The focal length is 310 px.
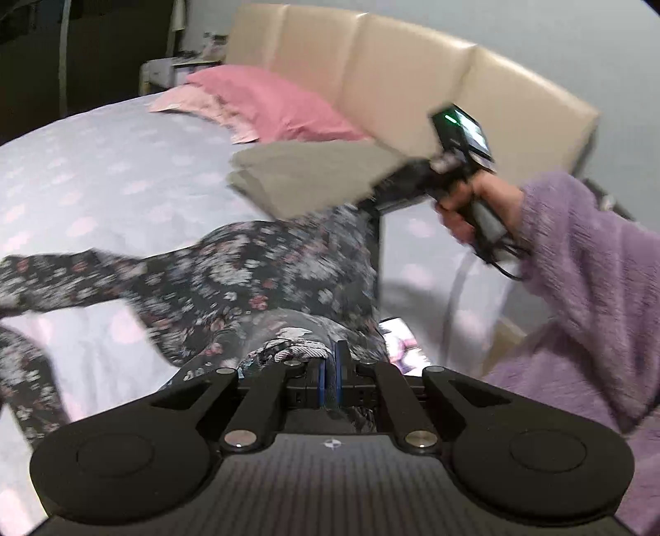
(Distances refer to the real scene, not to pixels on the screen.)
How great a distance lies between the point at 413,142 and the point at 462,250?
1.813 feet

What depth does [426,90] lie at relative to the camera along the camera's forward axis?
93.2cm

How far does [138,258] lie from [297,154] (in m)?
0.449

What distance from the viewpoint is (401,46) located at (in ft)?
2.947

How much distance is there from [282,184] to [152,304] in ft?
1.183

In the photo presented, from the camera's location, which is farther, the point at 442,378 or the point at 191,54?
the point at 191,54

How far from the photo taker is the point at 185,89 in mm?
1011

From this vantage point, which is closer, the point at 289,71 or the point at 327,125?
the point at 327,125

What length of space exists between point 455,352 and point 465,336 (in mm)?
50

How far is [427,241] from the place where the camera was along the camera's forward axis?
0.710 meters

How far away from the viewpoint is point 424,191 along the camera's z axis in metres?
0.312

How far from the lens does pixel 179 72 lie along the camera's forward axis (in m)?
1.351

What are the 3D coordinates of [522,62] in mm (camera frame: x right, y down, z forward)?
(659, -738, 723)

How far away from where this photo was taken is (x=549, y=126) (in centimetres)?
70.9

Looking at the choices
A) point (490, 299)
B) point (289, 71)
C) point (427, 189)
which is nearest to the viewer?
point (427, 189)

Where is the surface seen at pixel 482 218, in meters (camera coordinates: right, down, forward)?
(0.157, -0.059, 0.294)

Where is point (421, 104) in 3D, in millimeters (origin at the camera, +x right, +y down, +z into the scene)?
(325, -623, 972)

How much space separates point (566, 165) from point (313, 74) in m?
1.108

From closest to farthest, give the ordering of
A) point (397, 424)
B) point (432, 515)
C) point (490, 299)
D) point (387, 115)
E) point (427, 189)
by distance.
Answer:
point (432, 515), point (397, 424), point (427, 189), point (490, 299), point (387, 115)

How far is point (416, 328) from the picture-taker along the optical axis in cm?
50.5

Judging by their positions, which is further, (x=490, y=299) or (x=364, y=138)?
(x=364, y=138)

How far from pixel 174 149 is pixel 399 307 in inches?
30.53

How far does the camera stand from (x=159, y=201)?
0.589 m
